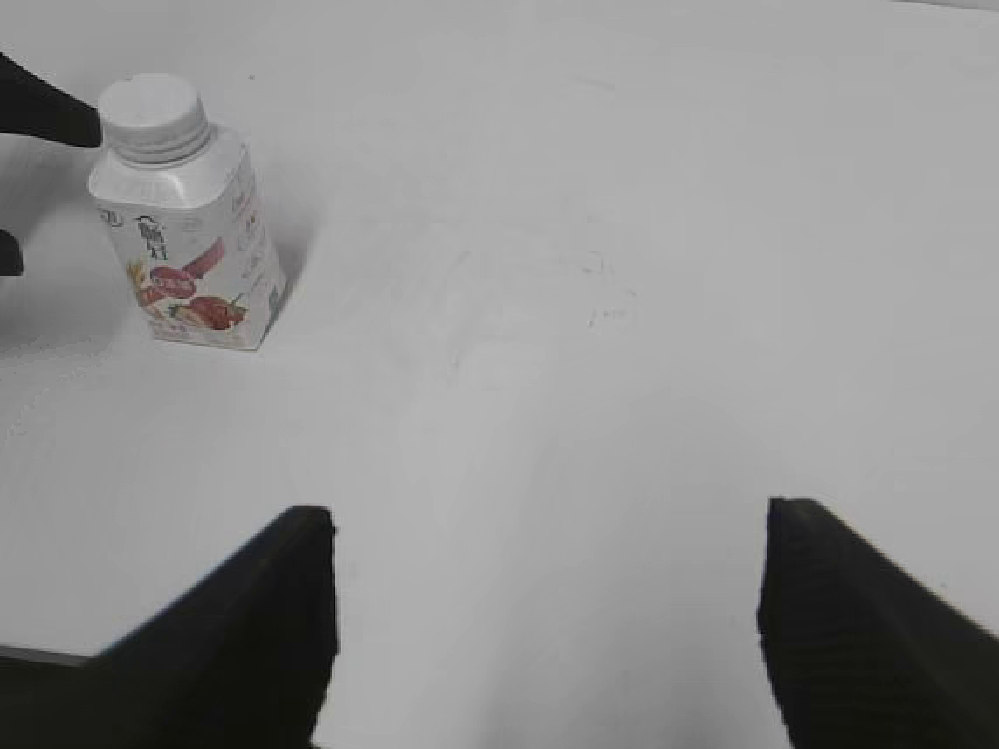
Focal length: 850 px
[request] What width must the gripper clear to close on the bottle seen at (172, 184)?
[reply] around 65mm
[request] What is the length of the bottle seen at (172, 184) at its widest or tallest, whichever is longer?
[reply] around 131mm
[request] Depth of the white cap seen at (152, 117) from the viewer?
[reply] around 346mm
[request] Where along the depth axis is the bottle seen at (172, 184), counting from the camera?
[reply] around 358mm
